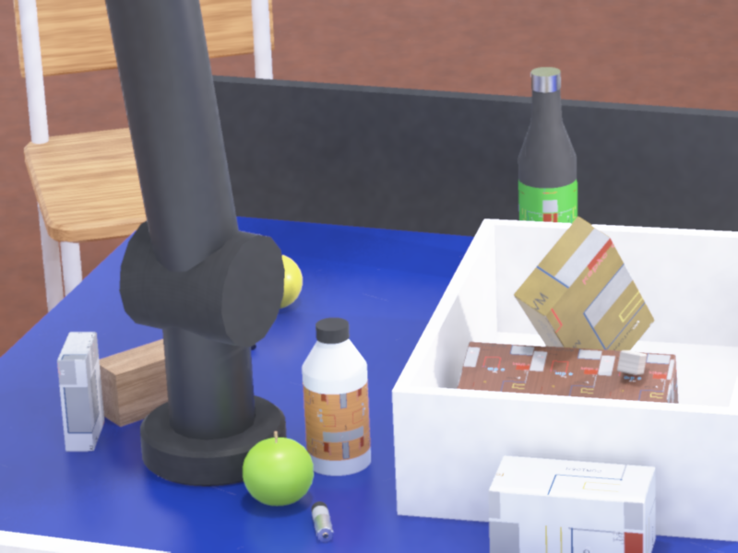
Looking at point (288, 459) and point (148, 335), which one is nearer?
point (288, 459)

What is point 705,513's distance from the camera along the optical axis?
7.475 feet

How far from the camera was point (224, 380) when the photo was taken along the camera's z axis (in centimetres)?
240.4

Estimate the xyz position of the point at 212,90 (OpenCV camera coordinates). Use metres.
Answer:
(-0.134, -0.160, 2.302)

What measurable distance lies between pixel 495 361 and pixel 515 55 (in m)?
3.78

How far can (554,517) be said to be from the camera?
2229 mm

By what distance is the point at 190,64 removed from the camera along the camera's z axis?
226.2 centimetres

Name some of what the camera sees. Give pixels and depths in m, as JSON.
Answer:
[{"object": "battery", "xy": [322, 522], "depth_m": 2.314}, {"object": "block", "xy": [134, 382], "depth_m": 2.530}]

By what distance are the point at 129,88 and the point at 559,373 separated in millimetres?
471

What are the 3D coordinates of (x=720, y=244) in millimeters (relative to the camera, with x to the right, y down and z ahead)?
(340, -31, 2598)

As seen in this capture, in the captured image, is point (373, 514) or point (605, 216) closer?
point (373, 514)

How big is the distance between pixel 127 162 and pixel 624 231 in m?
1.81

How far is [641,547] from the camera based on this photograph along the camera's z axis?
2.22 metres

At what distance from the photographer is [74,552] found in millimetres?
2090

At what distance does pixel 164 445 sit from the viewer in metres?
2.42

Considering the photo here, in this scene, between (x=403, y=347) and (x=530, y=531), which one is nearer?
(x=530, y=531)

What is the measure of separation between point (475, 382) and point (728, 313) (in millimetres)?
331

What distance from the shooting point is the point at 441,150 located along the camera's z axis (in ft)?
9.89
